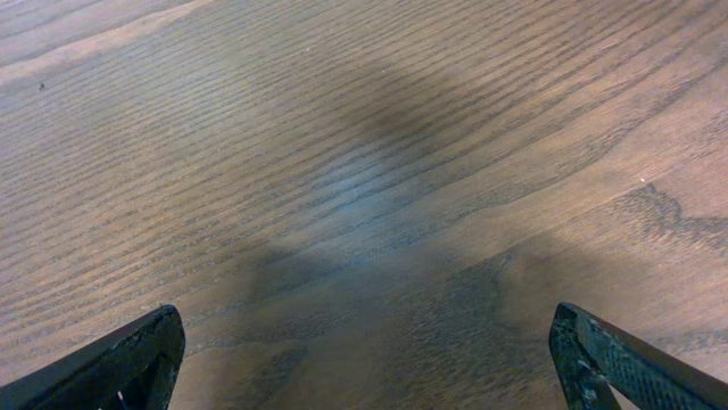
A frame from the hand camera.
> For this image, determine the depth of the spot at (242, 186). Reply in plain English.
The spot at (242, 186) sits about 15.2 cm away.
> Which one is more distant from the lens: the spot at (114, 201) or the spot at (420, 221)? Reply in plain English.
The spot at (114, 201) sits farther back.
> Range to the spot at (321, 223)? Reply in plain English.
14.0 cm from the camera.
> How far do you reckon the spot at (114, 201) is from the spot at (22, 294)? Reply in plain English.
The distance is about 4.8 cm.
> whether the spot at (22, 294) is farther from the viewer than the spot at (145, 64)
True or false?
False
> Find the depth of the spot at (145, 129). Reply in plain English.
17.2 cm.
